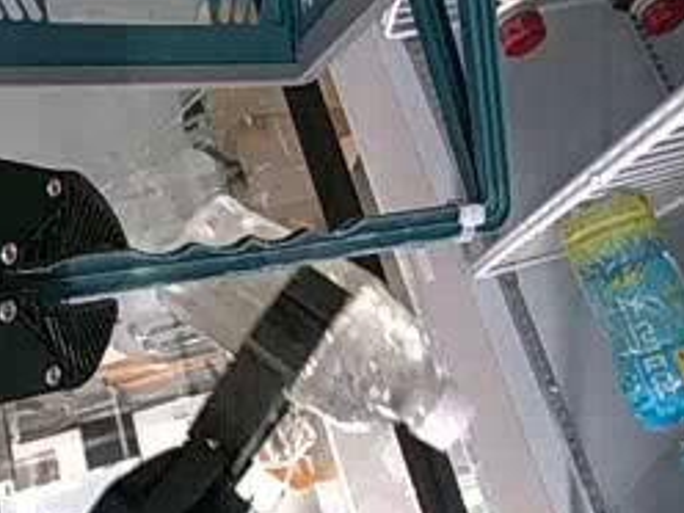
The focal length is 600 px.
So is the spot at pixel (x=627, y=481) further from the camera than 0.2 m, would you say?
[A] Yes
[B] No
[A]
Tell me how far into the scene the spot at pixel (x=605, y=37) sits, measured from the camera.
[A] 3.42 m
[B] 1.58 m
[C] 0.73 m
[C]
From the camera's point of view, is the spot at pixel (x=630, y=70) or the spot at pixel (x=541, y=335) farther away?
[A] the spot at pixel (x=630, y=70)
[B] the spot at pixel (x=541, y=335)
[A]
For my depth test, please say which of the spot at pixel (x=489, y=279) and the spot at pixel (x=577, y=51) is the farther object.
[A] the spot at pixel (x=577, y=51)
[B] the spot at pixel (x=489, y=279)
[A]
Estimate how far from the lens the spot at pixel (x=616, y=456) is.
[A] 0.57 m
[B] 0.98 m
[A]
